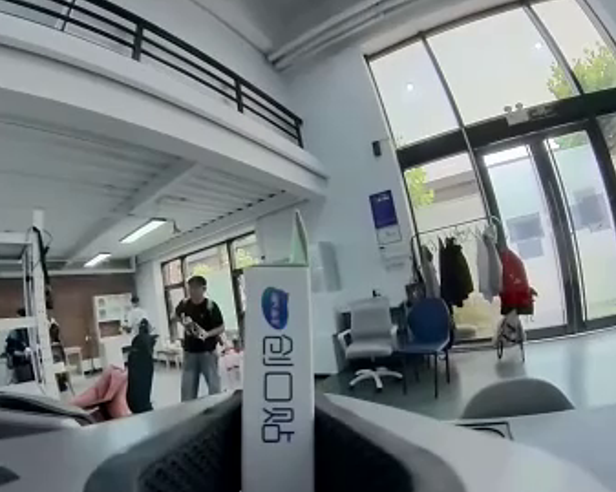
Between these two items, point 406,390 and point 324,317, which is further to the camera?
point 324,317

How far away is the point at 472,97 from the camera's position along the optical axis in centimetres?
318.6

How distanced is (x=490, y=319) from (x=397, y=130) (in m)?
2.762

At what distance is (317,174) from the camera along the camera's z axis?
3.668m

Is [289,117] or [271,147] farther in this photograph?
[289,117]

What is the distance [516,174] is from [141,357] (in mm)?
4411

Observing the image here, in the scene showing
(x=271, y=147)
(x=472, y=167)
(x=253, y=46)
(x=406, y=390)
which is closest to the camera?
(x=406, y=390)

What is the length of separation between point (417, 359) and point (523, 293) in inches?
55.27

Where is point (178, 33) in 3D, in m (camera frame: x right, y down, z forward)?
(-1.400, -2.434, 2.482)

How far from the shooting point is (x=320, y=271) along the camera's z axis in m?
3.443

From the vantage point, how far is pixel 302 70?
13.745 ft

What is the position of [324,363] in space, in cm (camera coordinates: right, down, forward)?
(21.9, 143.2, 321.0)

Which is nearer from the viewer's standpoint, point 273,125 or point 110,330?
point 273,125

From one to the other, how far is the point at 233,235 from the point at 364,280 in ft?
8.005

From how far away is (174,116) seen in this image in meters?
1.833

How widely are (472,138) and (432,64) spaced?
4.203 feet

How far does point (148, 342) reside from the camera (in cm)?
193.2

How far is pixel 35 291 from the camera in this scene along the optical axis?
98.5 cm

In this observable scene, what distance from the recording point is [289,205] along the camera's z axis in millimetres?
4111

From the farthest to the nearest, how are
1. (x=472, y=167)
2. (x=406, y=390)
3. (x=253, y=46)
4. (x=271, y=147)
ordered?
(x=253, y=46)
(x=472, y=167)
(x=271, y=147)
(x=406, y=390)

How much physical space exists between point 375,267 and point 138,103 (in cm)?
306.5

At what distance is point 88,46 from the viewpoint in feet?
3.982

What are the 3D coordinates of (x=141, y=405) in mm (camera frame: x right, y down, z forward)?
(-1296, 1262, 1738)
